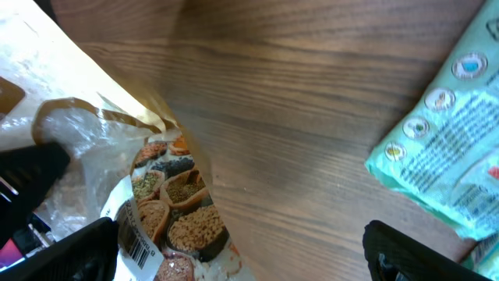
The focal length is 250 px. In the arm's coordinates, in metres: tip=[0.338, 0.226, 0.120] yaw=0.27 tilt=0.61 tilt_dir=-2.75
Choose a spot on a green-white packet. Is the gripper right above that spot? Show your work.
Green-white packet: pixel (433, 160)
Spot straight below the gripper: (346, 119)
Error right in the image ~ 0.057 m
Error up in the image ~ -0.003 m
Image right, in the arm's axes = (cos(yaw), sin(yaw)) = (cos(0.27), sin(0.27)) = (0.964, 0.267)
Image up, in the arm's axes = (-sin(yaw), cos(yaw)) = (-0.267, 0.964)
Move = error right * image right + error up * image up = 0.057 * (0.964, 0.267) + (-0.003) * (-0.267, 0.964) = (0.056, 0.012) m
Goal = tip + move = (0.338, 0.226) + (0.056, 0.012) = (0.394, 0.238) m
Distance to move = sqrt(0.056**2 + 0.012**2) = 0.057 m
Lined up (within 0.02 m)? 0.057 >= 0.02, so no
